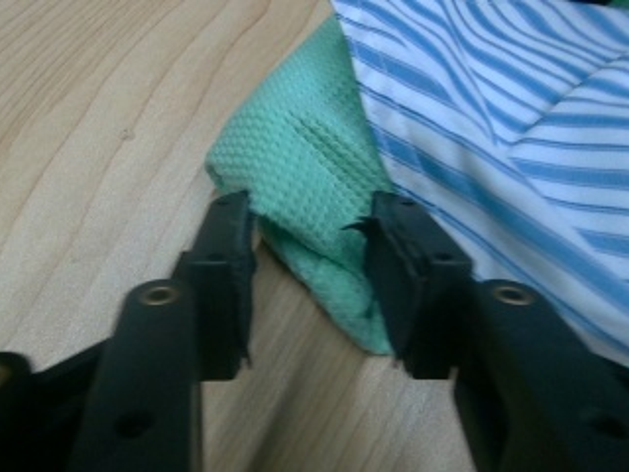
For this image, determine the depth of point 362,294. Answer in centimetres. 9.7cm, roughly.
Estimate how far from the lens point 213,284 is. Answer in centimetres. About 7.2cm.
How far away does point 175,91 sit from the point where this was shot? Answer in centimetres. The camera is 13.3cm from point 175,91.
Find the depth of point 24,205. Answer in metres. It's about 0.109m away.
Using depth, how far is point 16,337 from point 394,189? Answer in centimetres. Just about 9.6cm.
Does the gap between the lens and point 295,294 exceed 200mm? Nope
